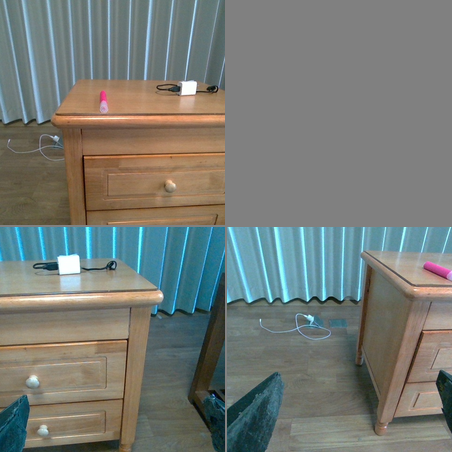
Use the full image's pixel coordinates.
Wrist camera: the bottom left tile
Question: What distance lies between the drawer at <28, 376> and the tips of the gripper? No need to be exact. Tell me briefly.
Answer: My estimate: 35 centimeters.

